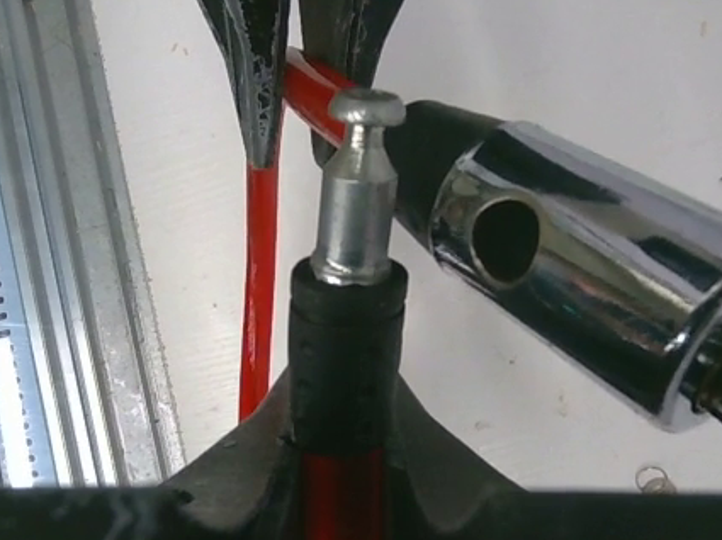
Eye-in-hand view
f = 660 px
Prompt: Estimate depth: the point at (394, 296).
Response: 8.9 centimetres

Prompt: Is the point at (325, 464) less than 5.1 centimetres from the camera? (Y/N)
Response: N

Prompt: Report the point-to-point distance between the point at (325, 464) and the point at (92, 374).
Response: 37.4 centimetres

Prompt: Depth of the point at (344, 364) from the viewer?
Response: 9.0 centimetres

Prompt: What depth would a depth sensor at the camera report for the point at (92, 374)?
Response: 42.8 centimetres

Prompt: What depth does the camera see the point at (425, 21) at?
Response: 42.4 centimetres

